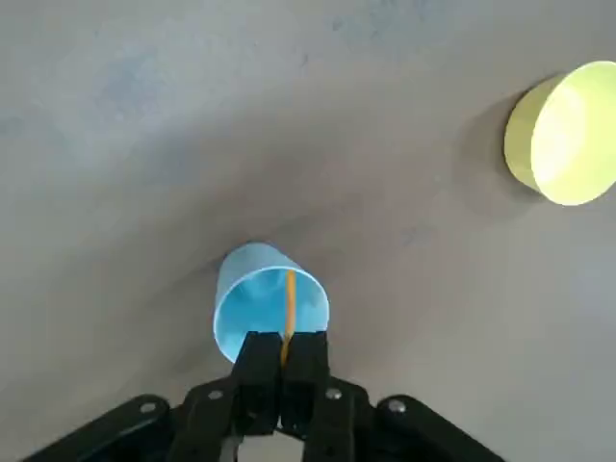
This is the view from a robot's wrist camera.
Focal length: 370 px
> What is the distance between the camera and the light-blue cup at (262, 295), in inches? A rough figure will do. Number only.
13
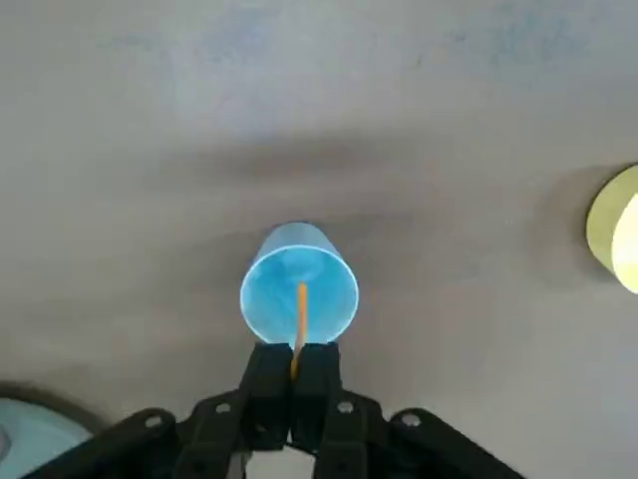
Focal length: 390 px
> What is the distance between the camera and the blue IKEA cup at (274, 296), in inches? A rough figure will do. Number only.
12
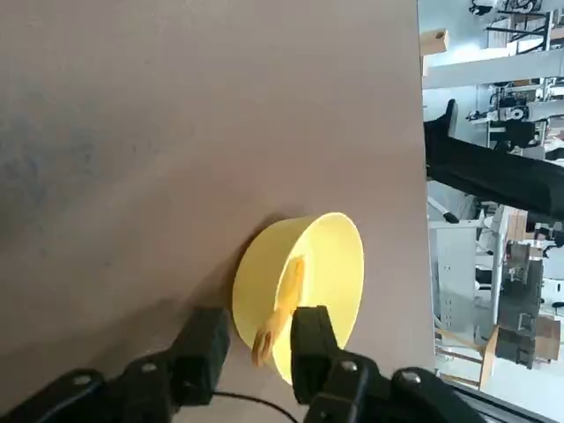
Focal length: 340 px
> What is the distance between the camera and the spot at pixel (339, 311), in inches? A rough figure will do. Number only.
11
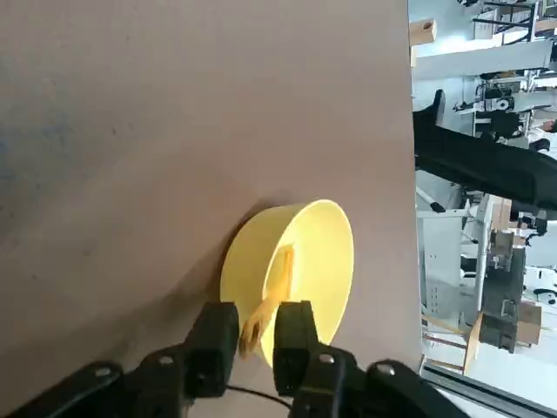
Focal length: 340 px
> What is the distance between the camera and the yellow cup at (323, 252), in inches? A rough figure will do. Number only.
11
